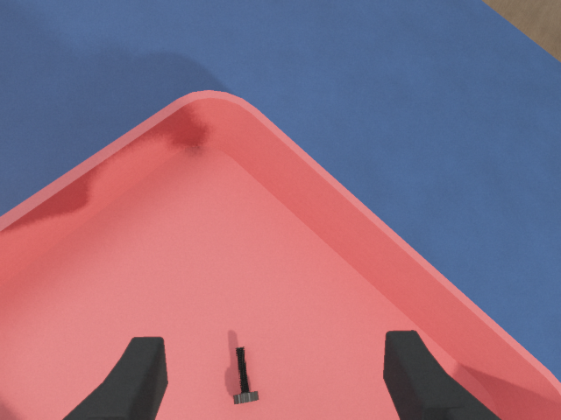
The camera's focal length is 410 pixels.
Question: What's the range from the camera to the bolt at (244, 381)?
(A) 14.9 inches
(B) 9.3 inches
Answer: (B)

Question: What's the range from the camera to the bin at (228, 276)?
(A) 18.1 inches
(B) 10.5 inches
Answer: (B)

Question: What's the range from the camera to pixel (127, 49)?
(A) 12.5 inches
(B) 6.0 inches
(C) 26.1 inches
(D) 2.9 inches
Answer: (A)

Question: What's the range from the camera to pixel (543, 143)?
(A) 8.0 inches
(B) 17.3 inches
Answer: (B)

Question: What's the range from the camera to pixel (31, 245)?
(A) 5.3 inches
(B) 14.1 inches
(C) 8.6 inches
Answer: (C)

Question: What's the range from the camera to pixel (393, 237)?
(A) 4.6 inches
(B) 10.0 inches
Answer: (B)

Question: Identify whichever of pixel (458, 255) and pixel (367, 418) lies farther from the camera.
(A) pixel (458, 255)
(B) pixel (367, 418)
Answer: (A)

